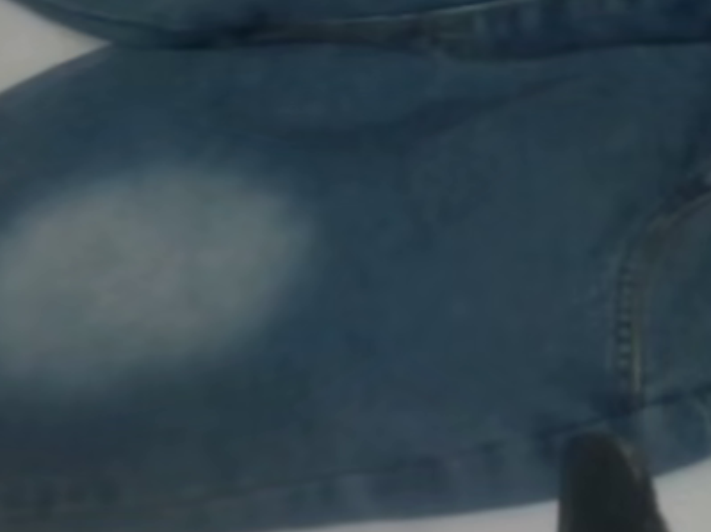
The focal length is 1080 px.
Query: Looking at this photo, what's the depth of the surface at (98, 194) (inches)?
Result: ~19.9 in
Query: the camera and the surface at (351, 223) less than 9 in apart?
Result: No
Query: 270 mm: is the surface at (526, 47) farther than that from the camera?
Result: Yes
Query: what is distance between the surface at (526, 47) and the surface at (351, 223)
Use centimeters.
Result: ~10.1 cm
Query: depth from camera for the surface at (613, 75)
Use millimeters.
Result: ~417 mm
